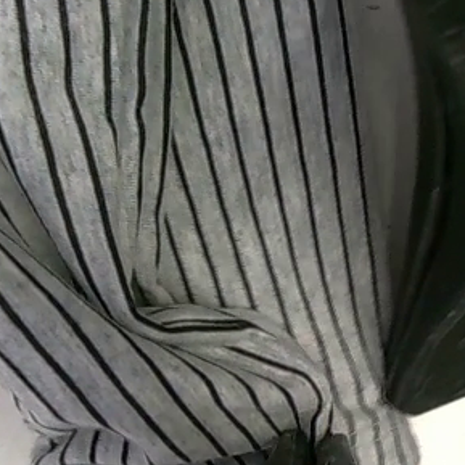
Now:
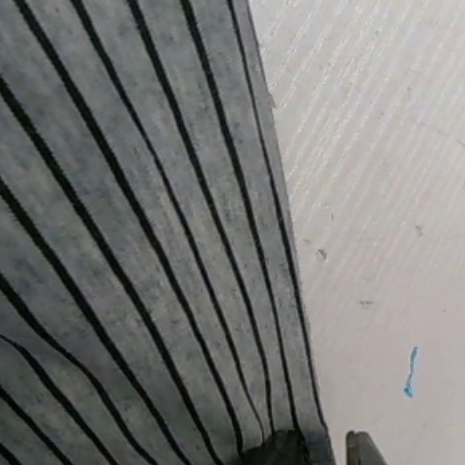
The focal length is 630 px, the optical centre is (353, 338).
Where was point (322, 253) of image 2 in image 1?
out of view
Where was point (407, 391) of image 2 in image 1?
out of view
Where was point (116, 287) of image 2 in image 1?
[319, 291]
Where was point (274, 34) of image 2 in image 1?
hidden
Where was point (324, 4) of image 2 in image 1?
out of view
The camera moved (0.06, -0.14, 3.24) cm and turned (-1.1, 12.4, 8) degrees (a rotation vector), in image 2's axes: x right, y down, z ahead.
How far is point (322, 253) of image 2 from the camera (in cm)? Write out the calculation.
Same point in image 1: out of view, so can't triangulate
Depth ≈ 14.5 cm
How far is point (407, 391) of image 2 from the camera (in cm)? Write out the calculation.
Same point in image 1: out of view, so can't triangulate
Depth ≈ 18.5 cm
